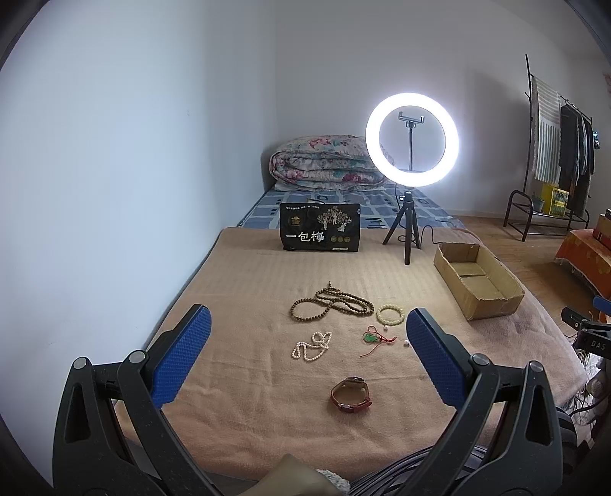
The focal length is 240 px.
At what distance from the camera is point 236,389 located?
0.311m

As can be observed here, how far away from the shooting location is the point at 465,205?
6.066 ft

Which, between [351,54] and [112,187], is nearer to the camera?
[112,187]

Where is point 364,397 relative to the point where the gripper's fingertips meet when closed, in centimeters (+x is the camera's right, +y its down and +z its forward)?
(9.0, 20.5, 16.4)

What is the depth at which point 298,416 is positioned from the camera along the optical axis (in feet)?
0.891

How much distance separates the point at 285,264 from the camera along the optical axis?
651mm

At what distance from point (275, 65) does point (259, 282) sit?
5.588ft

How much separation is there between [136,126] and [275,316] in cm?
48.9

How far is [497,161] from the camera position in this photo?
5.268 ft

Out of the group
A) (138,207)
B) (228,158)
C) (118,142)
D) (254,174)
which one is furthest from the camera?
(254,174)

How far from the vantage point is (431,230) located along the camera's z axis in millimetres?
823

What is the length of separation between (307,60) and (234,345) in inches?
73.99

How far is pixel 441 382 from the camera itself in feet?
0.221

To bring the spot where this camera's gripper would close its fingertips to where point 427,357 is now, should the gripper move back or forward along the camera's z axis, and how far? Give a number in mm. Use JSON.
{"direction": "back", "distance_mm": 49}

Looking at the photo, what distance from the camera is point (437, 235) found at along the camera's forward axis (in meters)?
0.789

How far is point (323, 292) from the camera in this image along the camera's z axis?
1.757 ft

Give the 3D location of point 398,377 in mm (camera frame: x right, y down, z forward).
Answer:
(152, 225, 320)

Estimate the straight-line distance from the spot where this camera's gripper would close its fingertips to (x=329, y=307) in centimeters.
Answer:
36.6

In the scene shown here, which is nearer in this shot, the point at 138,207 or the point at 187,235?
the point at 138,207

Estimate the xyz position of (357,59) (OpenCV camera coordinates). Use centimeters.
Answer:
(39.0, -139.9, 138.1)

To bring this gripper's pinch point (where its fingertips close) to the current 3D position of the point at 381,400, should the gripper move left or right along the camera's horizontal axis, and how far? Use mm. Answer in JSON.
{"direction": "right", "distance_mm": 115}

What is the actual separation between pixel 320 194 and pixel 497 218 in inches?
77.14

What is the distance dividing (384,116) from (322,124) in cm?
125.4

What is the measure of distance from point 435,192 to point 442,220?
1.076 meters

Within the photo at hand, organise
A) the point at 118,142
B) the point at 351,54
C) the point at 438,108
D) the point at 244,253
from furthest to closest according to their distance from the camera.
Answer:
the point at 351,54, the point at 244,253, the point at 438,108, the point at 118,142

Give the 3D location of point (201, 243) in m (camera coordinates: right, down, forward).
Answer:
(-0.317, 0.009, 0.664)

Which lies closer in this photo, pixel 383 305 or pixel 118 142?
pixel 118 142
